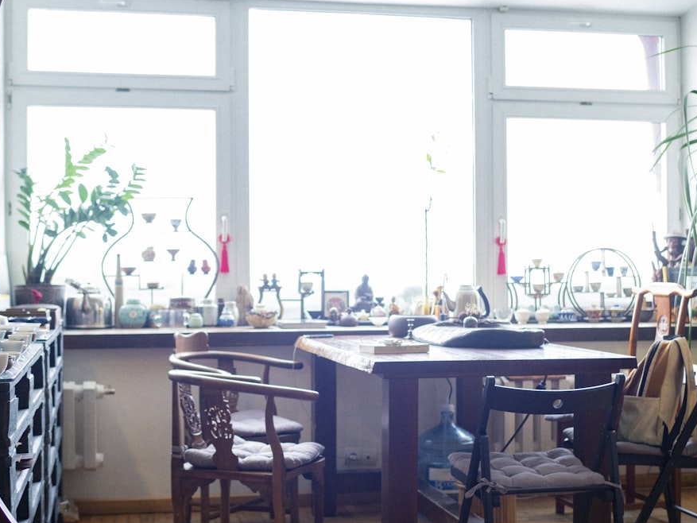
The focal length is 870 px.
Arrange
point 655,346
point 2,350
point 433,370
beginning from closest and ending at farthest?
point 2,350
point 433,370
point 655,346

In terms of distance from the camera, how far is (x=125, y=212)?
460 centimetres

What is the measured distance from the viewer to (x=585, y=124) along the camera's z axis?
5216 millimetres

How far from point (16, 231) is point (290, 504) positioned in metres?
2.05

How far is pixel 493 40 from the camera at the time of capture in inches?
199

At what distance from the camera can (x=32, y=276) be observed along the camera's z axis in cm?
436

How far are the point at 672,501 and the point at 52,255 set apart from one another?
321 cm

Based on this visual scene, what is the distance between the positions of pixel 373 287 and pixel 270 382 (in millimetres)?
844

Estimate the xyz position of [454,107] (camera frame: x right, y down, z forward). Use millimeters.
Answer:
(613, -893, 5070)

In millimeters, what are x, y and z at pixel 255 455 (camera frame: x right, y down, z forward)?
(-321, 667, 3019)

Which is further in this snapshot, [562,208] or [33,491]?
[562,208]

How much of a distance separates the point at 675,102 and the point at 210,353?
327cm

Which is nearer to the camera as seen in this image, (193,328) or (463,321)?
(463,321)

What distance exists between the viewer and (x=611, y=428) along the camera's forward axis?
2.73 m

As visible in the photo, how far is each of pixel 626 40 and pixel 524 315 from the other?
1.84 meters

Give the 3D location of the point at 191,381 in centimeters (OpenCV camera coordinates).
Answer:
(-53, 40, 294)

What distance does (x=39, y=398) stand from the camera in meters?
2.85

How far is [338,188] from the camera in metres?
4.91

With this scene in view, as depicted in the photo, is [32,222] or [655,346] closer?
[655,346]

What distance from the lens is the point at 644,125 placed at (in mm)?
5291

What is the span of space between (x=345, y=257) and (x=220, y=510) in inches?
67.3

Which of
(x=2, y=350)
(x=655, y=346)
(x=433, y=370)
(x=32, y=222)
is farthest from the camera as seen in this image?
(x=32, y=222)

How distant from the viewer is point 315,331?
4420mm
